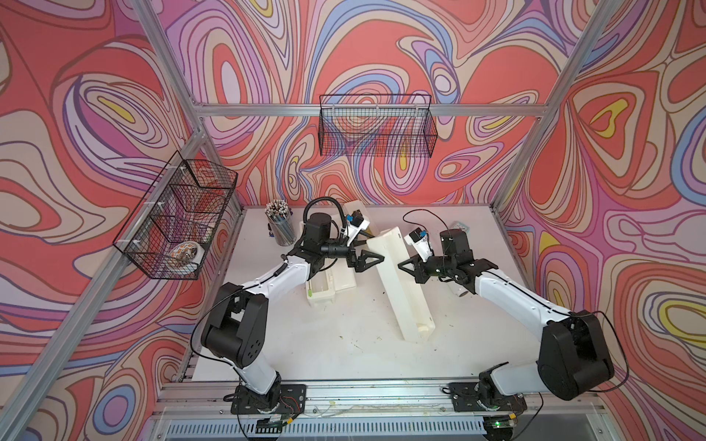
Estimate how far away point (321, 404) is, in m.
0.74
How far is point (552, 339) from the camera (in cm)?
42.9
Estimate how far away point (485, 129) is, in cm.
99.0
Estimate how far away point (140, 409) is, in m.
0.69
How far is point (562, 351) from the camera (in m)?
0.42
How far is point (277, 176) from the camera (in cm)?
114.4
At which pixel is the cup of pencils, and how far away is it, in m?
(278, 213), 0.954 m
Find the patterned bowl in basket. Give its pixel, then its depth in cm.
(192, 251), 74.1 cm
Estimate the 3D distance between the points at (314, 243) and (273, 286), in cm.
19.6
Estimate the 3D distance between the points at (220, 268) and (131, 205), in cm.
46.5
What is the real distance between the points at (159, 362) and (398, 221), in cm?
78.3
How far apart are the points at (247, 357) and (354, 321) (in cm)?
47.6
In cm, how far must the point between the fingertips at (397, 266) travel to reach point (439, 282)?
13.6
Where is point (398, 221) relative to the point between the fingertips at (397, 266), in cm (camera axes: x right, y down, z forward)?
-1.3, -13.7, -9.3
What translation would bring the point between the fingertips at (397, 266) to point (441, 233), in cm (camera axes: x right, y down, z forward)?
9.6, -10.4, -12.9
